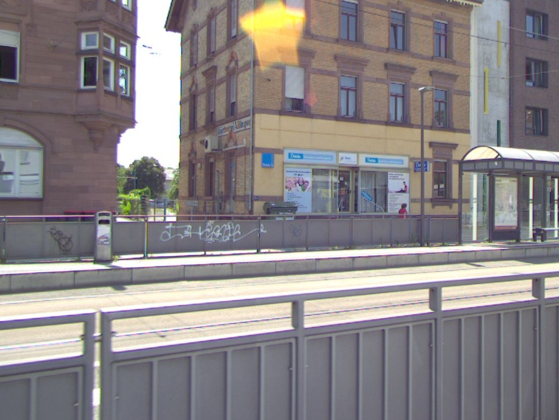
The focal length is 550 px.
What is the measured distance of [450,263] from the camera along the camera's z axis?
40.9 feet

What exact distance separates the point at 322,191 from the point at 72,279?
18.2 metres

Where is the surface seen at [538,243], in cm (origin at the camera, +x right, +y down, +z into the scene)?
(773, 96, 1582)

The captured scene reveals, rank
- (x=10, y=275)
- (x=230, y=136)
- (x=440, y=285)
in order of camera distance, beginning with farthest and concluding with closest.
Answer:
1. (x=230, y=136)
2. (x=10, y=275)
3. (x=440, y=285)

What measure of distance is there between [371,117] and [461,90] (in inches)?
256

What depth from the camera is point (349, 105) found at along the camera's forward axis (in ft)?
90.6

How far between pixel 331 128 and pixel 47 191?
12.7 meters

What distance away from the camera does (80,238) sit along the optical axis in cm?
1253

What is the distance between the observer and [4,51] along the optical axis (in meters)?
24.9

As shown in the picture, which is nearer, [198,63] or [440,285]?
[440,285]

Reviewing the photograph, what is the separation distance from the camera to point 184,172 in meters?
34.2

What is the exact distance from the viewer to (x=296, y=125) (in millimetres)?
25683

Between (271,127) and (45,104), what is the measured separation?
9262mm

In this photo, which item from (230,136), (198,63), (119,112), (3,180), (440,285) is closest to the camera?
(440,285)

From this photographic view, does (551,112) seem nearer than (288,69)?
No

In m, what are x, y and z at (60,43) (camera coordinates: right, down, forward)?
(-8.18, -6.03, 21.13)

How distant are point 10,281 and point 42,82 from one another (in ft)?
43.4

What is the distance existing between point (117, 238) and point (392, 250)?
257 inches

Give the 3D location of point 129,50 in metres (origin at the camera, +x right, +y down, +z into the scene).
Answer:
(-6.15, -6.33, 22.97)

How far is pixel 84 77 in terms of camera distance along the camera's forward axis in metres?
21.4

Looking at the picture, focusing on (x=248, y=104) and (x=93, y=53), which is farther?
(x=248, y=104)

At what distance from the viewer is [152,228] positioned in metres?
13.1

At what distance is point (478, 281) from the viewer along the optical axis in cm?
994
